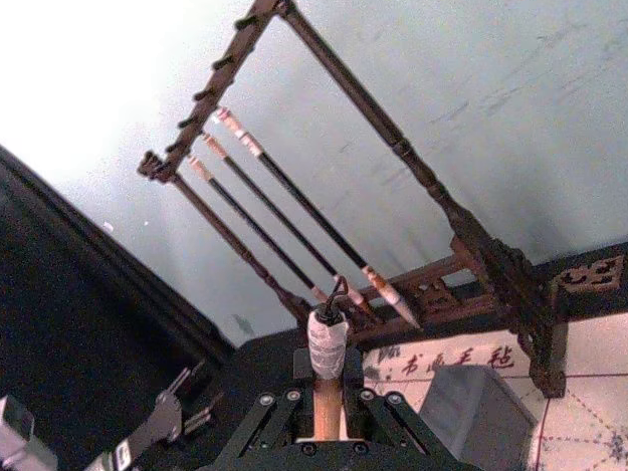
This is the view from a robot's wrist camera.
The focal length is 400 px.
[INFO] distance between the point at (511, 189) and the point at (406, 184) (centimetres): 10.6
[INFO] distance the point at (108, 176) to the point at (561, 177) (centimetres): 79.2
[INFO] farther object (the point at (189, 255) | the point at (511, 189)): point at (189, 255)
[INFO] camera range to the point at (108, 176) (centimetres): 80.6
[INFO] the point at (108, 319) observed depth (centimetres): 95.7
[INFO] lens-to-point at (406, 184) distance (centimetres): 43.7
